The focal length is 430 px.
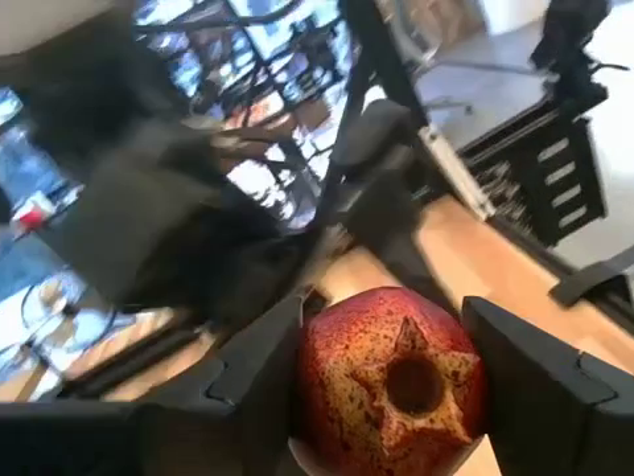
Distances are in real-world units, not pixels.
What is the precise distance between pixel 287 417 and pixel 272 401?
0.040 ft

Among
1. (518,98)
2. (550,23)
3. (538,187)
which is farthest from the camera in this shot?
(518,98)

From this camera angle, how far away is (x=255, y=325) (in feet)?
0.285

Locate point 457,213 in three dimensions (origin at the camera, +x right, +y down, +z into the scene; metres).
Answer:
(0.193, -0.034, 0.575)

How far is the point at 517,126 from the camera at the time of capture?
2.082ft

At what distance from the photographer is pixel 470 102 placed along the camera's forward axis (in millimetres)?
3157

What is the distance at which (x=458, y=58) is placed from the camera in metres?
4.162

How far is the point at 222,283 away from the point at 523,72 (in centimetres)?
357.5

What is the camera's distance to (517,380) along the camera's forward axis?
2.89 inches

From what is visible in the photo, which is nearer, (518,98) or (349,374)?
(349,374)

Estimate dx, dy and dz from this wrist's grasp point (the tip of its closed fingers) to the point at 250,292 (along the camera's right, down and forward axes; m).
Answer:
(-0.046, 0.003, 0.073)

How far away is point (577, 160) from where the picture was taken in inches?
24.60

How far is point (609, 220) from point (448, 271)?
1.481 metres

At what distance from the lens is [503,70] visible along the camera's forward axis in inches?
131.90

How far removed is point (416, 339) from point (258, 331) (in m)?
0.031

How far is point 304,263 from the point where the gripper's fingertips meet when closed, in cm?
9.1

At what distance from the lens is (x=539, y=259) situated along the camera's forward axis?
42.3 cm

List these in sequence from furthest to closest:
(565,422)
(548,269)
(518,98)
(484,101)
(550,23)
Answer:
(484,101), (518,98), (550,23), (548,269), (565,422)

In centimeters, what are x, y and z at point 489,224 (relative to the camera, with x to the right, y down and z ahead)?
(21.6, -1.7, 51.9)

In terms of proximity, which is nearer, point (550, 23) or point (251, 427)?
point (251, 427)

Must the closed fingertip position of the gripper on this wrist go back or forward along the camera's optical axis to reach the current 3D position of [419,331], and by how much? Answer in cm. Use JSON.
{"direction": "back", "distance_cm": 2.4}

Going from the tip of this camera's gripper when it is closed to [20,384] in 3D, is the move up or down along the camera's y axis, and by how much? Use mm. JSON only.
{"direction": "down", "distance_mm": 136}

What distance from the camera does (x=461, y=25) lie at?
4.219 m

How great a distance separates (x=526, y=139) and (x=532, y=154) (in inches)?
1.00

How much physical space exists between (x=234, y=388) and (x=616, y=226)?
1879 millimetres

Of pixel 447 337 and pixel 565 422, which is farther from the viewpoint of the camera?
pixel 447 337

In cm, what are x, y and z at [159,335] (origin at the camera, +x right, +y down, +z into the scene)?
(-25.8, 16.0, 72.1)
